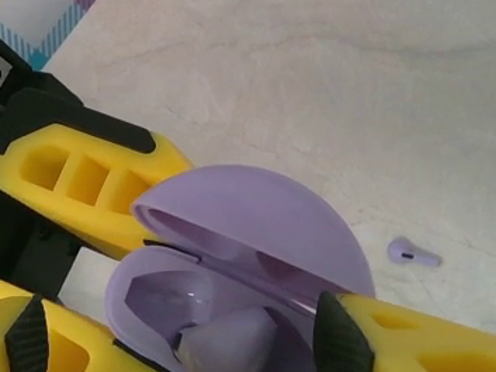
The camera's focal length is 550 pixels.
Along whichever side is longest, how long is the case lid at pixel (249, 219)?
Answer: 3.9 centimeters
